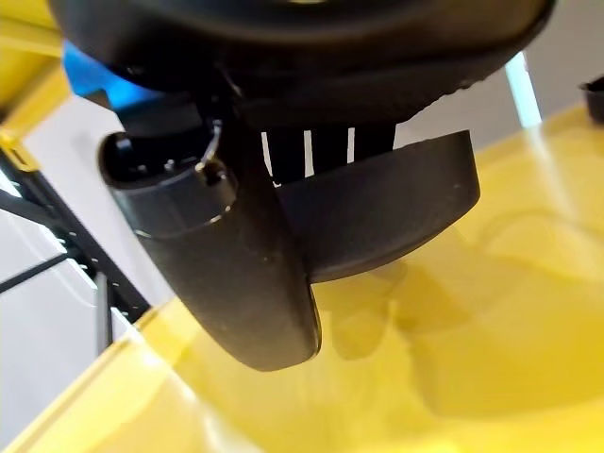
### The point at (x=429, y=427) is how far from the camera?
101 millimetres

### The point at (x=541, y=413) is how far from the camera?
86 millimetres

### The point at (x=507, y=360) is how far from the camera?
107 millimetres

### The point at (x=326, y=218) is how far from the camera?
83 millimetres

